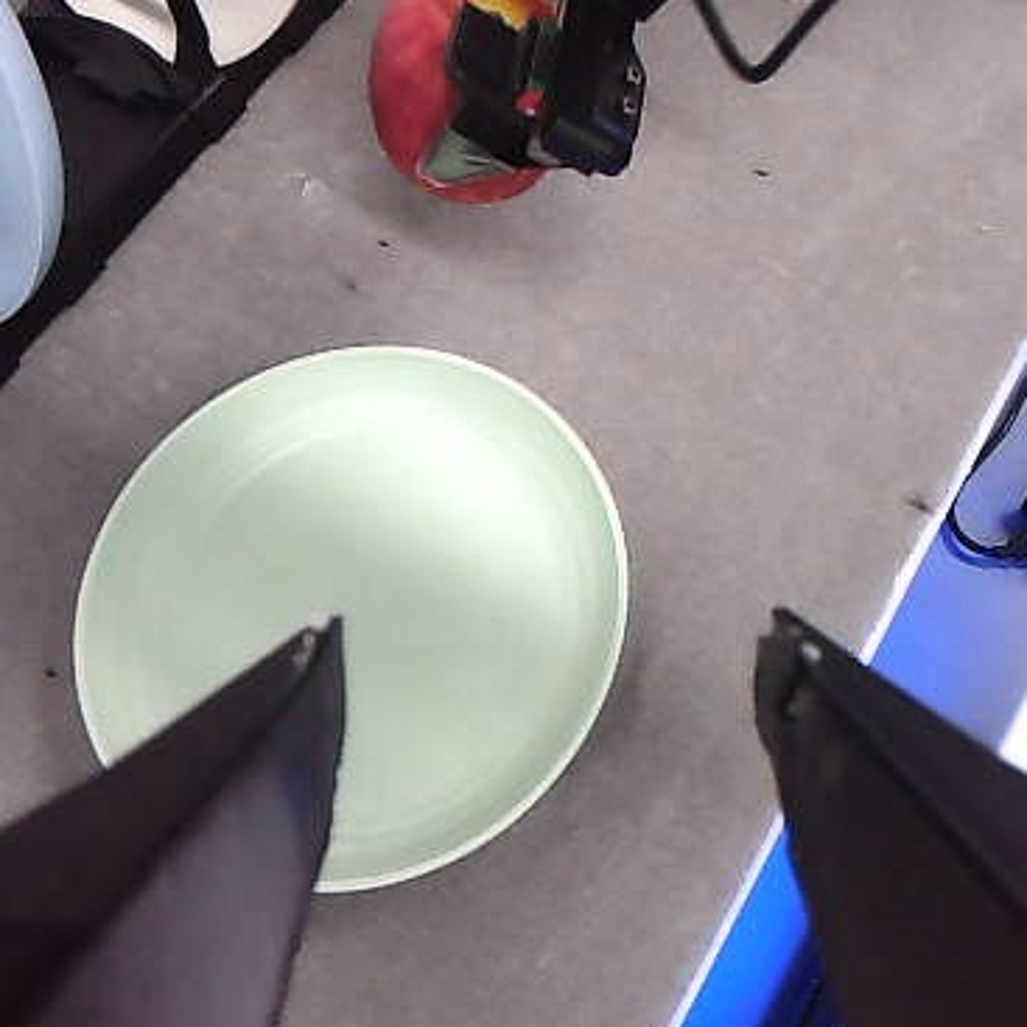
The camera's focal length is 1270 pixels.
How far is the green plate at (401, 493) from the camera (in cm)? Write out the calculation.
Real span ≈ 19.8 cm
Edge pixels: (138, 470), (586, 734)
Span in the image = sqrt((586 - 138)^2 + (734 - 470)^2) = 520 px
Depth = focal length * real span / span in the image = 1270 * 19.8 / 520 = 48.4 cm
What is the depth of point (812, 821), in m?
0.113
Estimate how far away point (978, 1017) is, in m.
0.083
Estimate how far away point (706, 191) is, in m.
0.540
